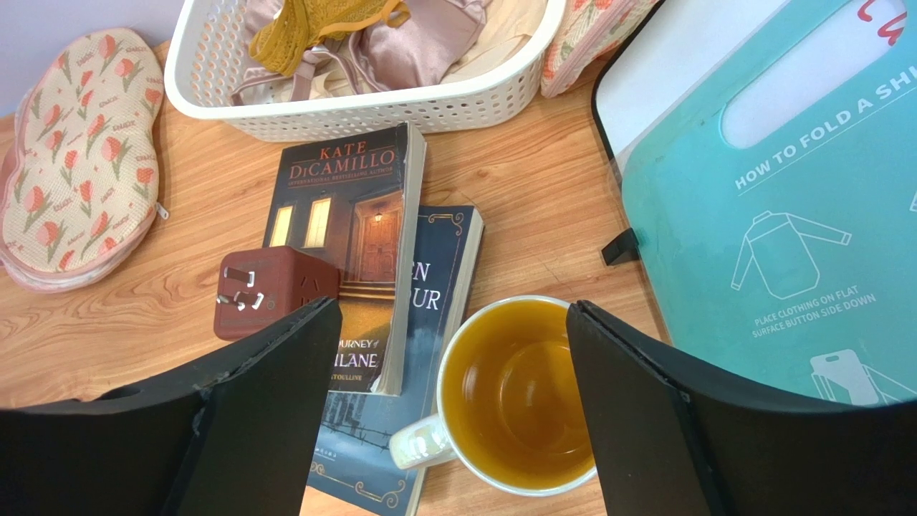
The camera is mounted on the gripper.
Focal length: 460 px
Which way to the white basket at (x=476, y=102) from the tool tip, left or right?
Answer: Right.
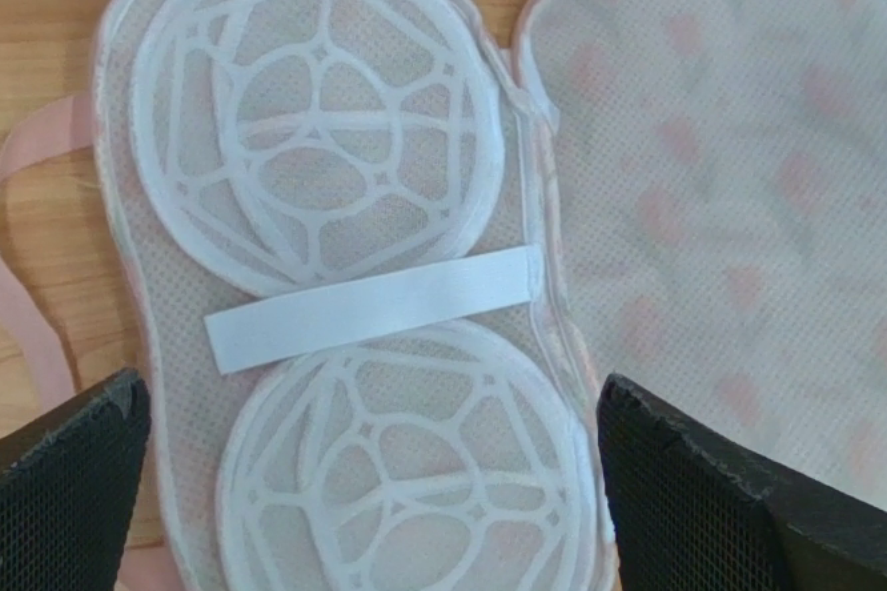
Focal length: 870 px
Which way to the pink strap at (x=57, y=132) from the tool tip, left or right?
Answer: Left.
